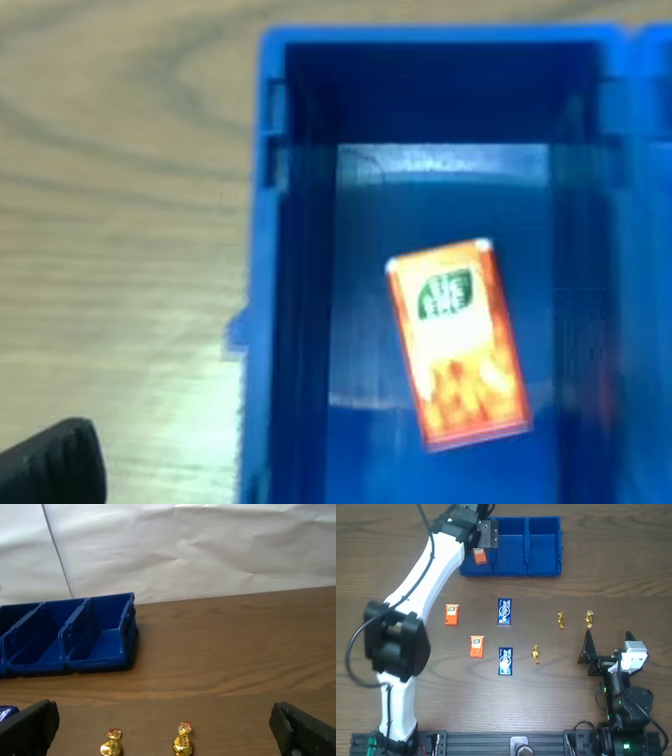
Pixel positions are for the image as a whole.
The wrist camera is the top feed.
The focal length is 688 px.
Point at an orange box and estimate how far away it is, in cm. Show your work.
Position in the image: (455, 348)
Edges: (438, 248), (479, 438)
Size in the image = sqrt((479 - 438)^2 + (438 - 248)^2) = 194 px
Actual size ≈ 6.2 cm
Distance = focal length * actual size / size in the image = 688 * 6.2 / 194 = 22.0 cm
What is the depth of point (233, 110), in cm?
27.1
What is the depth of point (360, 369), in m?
0.244
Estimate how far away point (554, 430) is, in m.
0.236
